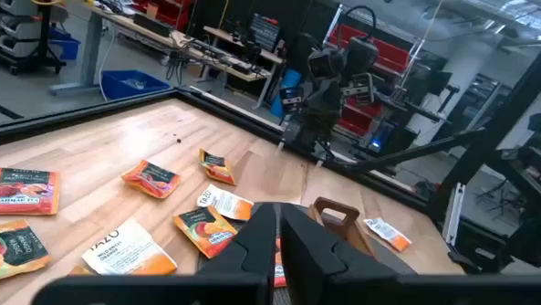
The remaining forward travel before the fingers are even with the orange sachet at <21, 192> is 7.1 inches.
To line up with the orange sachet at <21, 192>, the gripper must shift left.
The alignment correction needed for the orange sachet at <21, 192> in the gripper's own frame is 9.9 inches left and 2.9 inches down.
